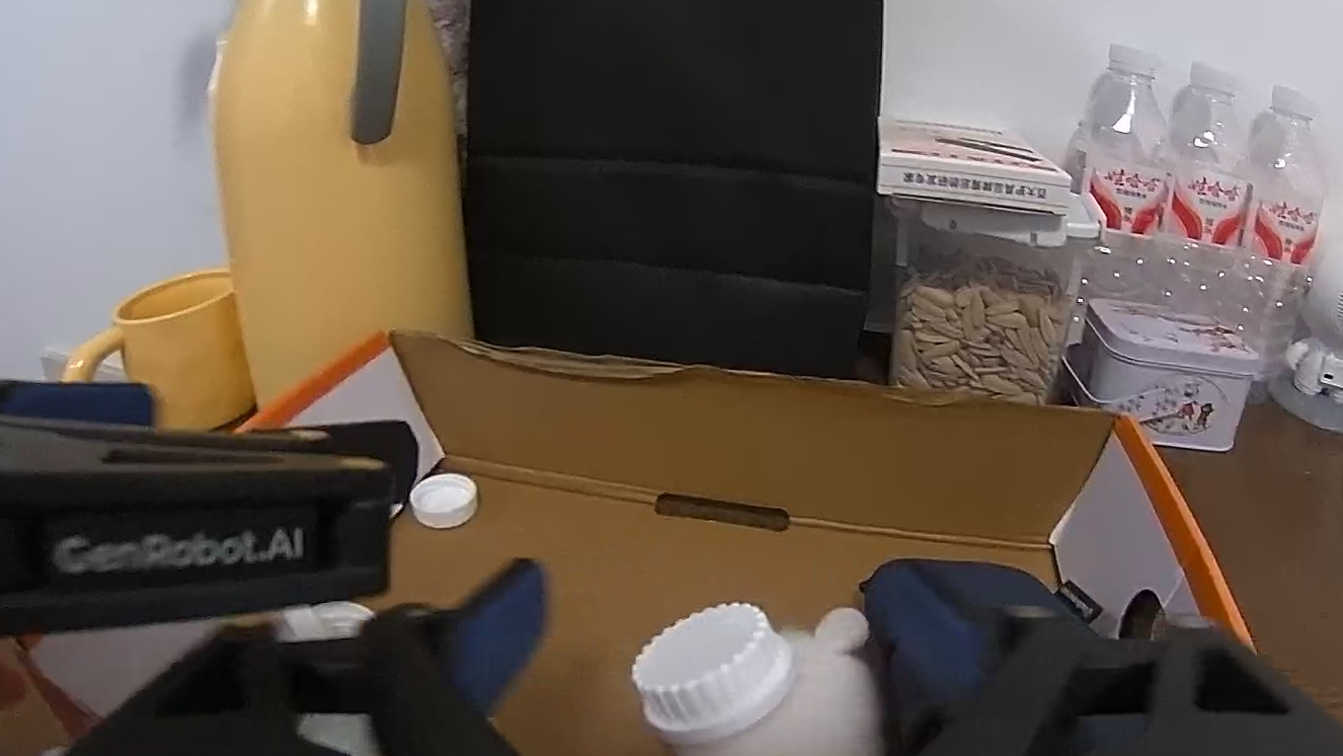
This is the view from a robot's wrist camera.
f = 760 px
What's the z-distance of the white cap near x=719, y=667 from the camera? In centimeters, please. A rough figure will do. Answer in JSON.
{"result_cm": 17}

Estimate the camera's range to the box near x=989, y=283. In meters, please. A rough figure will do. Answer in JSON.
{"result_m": 0.39}

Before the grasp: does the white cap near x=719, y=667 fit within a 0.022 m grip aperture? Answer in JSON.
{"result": false}

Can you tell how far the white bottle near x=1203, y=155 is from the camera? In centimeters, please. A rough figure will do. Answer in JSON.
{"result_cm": 40}

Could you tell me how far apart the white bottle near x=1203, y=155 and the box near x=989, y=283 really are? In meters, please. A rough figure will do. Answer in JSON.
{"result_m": 0.20}

